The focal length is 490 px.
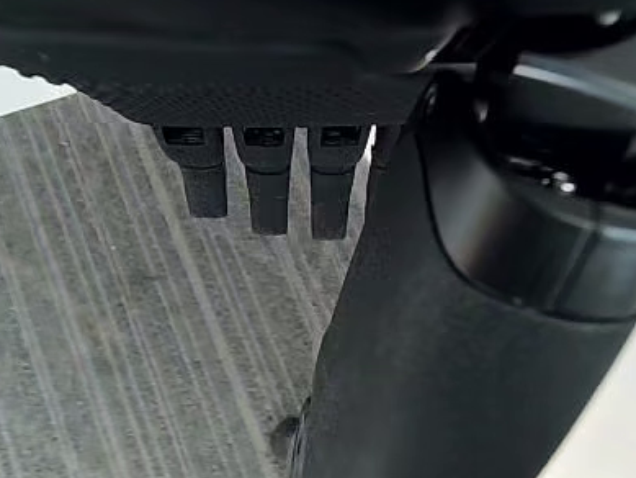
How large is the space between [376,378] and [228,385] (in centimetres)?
50.2

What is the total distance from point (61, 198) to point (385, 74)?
569 millimetres

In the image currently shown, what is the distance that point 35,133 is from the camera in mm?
562

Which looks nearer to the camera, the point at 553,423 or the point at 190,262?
the point at 553,423

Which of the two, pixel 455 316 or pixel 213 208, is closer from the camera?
pixel 455 316

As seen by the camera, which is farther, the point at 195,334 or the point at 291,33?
the point at 195,334

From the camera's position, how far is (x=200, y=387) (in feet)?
1.75

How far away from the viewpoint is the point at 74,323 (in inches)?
20.91

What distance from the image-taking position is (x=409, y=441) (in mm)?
64

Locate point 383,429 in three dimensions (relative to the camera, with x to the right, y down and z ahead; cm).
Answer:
(0.8, 2.4, 6.5)

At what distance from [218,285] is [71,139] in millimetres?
240

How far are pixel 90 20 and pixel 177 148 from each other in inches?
3.00

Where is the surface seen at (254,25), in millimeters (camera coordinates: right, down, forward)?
(-7, -23, 54)

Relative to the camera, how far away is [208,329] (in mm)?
540

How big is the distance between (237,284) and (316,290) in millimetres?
87

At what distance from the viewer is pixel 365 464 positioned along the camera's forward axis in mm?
69

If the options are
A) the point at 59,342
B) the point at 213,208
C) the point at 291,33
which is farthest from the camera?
the point at 59,342

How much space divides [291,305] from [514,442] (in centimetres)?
49.3

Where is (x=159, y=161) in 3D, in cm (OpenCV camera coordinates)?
(-18.2, -8.9, 56.5)

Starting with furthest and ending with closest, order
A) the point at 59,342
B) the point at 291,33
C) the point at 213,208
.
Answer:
the point at 59,342
the point at 213,208
the point at 291,33

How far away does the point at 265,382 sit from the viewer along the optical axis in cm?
53.7

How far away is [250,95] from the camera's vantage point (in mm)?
76

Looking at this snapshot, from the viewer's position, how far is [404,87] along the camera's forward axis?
68mm
